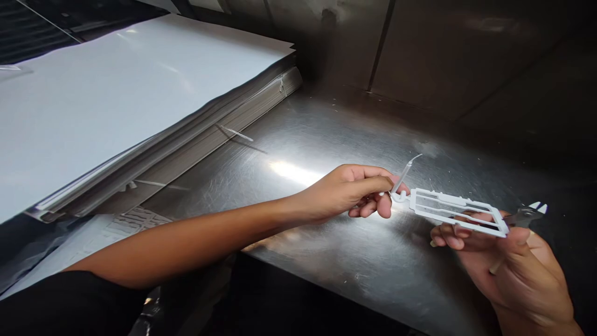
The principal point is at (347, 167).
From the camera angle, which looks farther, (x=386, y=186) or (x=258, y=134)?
(x=258, y=134)

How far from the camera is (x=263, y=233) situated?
0.18m

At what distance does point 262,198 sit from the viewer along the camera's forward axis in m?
0.26

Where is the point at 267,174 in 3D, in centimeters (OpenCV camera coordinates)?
(-15.0, 1.7, 27.9)

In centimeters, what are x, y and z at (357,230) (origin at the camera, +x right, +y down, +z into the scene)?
(1.8, 13.9, 24.7)

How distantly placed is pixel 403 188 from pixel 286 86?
393mm

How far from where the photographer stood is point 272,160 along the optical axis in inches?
11.58

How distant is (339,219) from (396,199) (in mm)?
134

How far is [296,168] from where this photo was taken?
288mm

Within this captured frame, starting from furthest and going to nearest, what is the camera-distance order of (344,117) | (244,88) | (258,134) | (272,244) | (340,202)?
(344,117) → (258,134) → (244,88) → (272,244) → (340,202)

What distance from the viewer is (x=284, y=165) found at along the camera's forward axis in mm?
290

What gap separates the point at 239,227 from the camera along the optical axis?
0.531ft

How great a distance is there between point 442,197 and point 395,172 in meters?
0.14

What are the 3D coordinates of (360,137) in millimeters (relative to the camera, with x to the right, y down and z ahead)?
(31, -91, 335)

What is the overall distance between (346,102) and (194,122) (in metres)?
0.31

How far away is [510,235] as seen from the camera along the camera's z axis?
13.2 centimetres

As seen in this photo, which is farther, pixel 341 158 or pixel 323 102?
pixel 323 102

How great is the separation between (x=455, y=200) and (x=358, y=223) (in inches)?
6.04

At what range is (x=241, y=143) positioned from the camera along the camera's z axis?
309mm

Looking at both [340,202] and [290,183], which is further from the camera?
[290,183]

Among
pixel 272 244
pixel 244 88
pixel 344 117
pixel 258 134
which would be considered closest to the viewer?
pixel 272 244

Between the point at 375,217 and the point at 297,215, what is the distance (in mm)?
154

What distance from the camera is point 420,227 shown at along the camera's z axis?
10.32 inches
